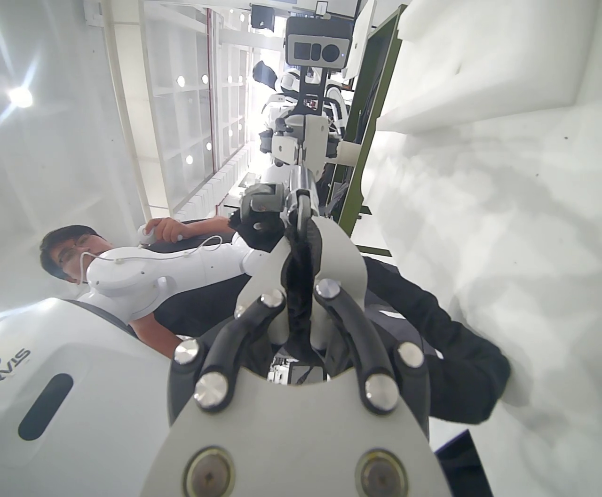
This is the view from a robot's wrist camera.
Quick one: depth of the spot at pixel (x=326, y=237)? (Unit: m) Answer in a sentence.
It's roughly 0.102 meters from the lens.

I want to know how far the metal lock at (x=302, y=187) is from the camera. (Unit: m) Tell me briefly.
Looks like 0.132 meters.

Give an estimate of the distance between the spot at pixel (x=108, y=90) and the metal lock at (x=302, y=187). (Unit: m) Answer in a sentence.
They're about 5.705 meters apart.

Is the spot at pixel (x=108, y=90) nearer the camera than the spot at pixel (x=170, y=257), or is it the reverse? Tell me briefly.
Closer: the spot at pixel (x=170, y=257)

